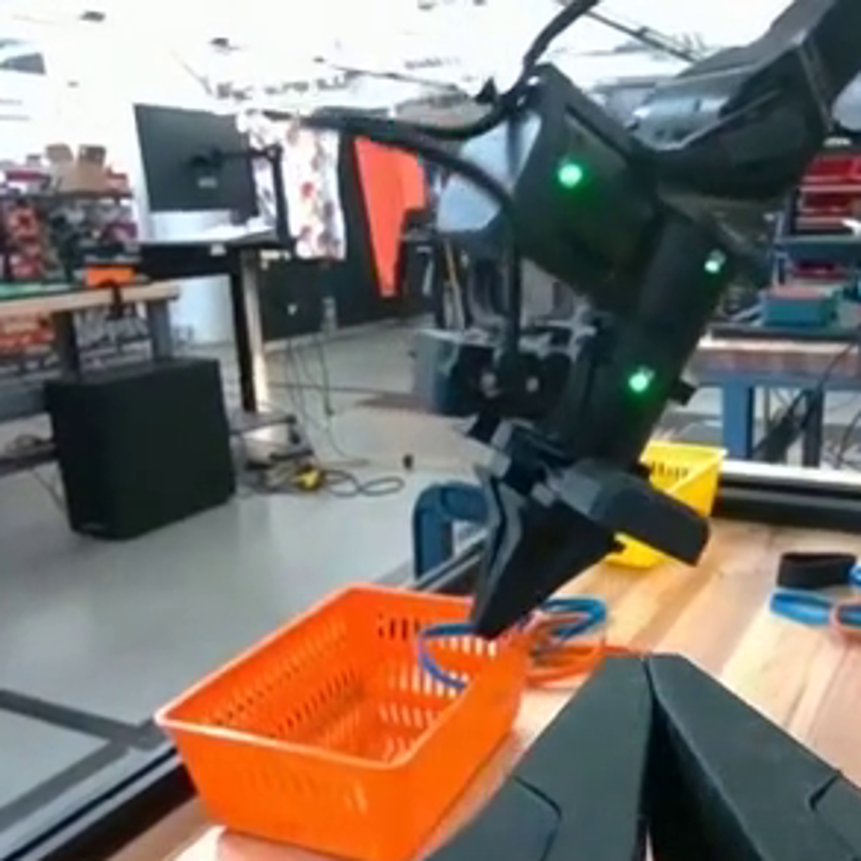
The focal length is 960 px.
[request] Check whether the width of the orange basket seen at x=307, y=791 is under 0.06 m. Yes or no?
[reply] no
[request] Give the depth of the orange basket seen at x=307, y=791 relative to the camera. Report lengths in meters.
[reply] 0.360 m
